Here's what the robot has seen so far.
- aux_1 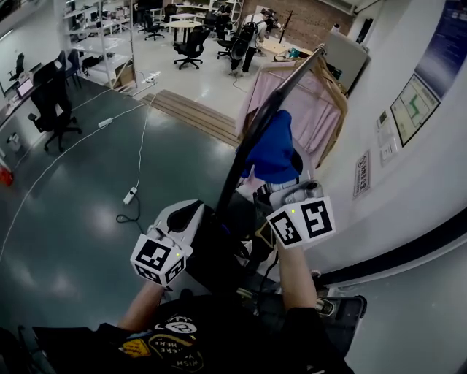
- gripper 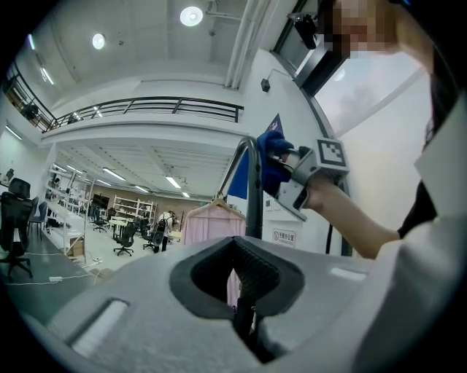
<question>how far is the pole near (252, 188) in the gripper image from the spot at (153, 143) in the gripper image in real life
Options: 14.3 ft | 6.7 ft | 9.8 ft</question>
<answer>6.7 ft</answer>
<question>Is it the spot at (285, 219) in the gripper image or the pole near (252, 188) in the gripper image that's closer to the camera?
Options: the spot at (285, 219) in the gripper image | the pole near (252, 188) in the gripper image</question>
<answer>the pole near (252, 188) in the gripper image</answer>
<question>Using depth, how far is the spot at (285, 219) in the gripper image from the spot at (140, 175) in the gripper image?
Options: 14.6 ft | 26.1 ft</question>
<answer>14.6 ft</answer>
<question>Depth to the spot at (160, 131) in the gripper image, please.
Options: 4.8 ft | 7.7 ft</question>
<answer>4.8 ft</answer>
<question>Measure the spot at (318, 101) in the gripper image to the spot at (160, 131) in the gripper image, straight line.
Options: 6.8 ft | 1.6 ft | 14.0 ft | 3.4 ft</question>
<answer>6.8 ft</answer>
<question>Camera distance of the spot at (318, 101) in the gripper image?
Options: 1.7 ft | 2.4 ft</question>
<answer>2.4 ft</answer>
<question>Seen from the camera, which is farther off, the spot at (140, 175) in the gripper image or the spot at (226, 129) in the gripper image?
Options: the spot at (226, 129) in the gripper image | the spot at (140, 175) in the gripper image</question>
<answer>the spot at (140, 175) in the gripper image</answer>
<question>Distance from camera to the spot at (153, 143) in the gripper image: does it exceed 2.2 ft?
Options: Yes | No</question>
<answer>Yes</answer>
